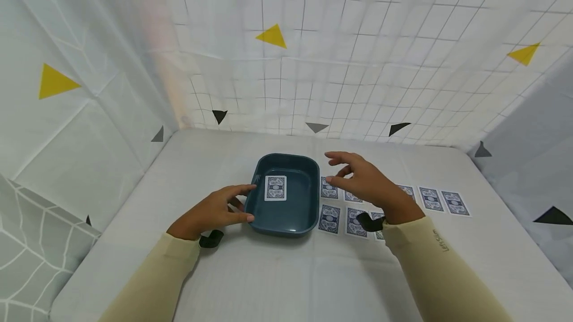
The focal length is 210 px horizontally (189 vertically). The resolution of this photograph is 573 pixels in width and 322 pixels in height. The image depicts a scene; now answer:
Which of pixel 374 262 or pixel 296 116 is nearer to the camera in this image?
pixel 374 262

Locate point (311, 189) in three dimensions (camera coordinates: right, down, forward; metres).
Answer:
(0.085, 0.082, 0.578)

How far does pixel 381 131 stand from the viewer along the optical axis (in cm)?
71.1

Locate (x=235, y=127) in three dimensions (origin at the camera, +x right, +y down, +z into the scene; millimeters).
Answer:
(-159, -133, 742)

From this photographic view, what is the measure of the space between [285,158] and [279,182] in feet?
0.375

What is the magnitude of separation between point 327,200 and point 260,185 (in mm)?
186

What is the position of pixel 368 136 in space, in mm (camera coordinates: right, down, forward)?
(303, -101, 736)

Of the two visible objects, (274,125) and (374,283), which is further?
(274,125)

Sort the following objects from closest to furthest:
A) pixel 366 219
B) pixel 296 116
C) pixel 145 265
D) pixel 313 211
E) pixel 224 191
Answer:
pixel 145 265 → pixel 366 219 → pixel 224 191 → pixel 313 211 → pixel 296 116

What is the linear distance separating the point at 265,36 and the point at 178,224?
483 mm

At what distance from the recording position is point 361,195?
38.6cm

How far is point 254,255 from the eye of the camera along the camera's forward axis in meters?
0.453

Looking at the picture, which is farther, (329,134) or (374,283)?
(329,134)

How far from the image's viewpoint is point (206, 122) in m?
0.732

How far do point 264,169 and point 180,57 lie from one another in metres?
0.392

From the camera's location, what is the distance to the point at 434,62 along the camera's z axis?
0.513m

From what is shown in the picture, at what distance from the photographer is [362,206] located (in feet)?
1.821

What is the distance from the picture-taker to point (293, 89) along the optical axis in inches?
23.77

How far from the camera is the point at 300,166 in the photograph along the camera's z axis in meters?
0.641

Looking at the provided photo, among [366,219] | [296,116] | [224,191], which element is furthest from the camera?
[296,116]

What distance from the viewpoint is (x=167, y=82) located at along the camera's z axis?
58.9cm

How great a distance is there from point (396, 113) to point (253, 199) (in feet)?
1.690

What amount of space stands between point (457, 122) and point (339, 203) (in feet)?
1.613
